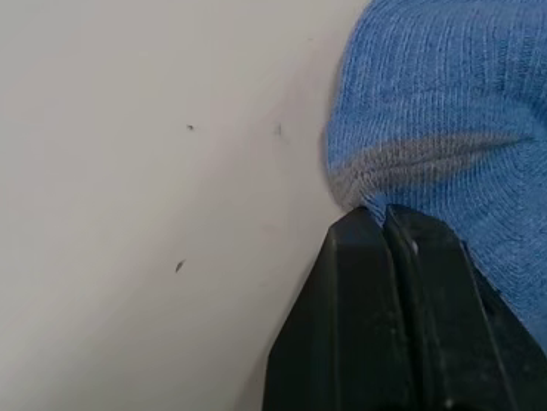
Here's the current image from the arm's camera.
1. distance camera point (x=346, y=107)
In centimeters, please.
10.6 centimetres.
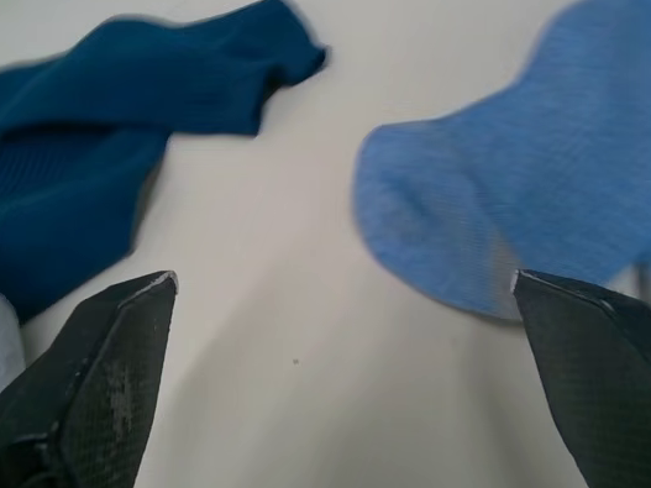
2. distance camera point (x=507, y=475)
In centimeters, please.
10.9 centimetres.
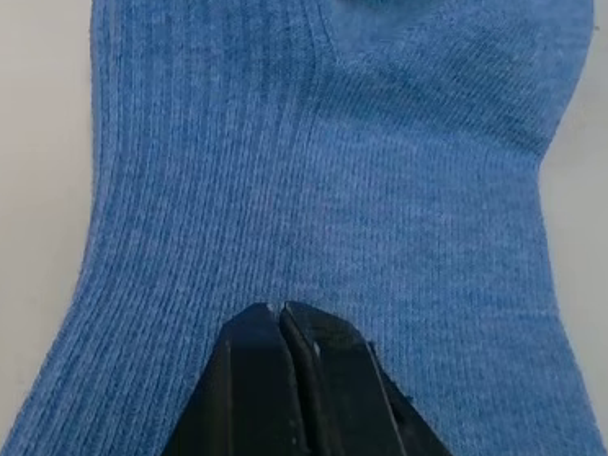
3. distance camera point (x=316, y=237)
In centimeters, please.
11.1 centimetres.
